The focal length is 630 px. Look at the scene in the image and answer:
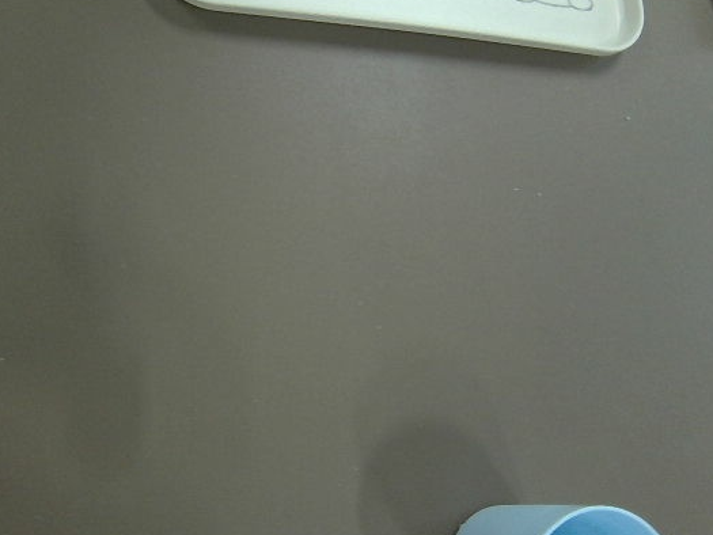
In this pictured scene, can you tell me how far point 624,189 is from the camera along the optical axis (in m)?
0.398

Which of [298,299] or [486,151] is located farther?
[486,151]

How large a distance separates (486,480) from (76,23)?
313 mm

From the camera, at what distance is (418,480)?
0.319 m

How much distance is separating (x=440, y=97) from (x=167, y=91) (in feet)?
0.503

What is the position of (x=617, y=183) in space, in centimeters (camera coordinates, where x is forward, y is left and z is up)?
(39.7, -16.1, 5.2)

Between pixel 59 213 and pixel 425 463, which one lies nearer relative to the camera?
pixel 59 213

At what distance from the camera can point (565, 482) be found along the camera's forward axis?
34.4 cm

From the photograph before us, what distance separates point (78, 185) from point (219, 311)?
3.54 inches

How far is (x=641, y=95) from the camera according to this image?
0.418 metres

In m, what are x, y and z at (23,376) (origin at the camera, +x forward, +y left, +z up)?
(0.275, 0.148, -0.048)

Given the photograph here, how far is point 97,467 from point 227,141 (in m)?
0.169

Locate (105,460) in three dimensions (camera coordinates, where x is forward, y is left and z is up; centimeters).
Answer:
(27.7, 11.2, -8.7)

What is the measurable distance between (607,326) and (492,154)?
12.1 centimetres

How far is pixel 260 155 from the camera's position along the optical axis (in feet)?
1.084

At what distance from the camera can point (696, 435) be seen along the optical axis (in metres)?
0.375

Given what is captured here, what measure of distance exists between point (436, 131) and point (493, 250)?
0.248 ft

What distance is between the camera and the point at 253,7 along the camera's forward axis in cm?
33.7

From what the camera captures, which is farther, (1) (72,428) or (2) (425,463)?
(2) (425,463)

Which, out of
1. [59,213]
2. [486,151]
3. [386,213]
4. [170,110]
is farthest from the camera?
[486,151]

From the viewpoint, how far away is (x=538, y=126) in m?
0.388

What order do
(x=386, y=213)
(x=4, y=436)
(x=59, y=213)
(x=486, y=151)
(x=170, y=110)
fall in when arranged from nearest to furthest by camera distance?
(x=4, y=436), (x=59, y=213), (x=170, y=110), (x=386, y=213), (x=486, y=151)

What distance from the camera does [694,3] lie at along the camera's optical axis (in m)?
0.451
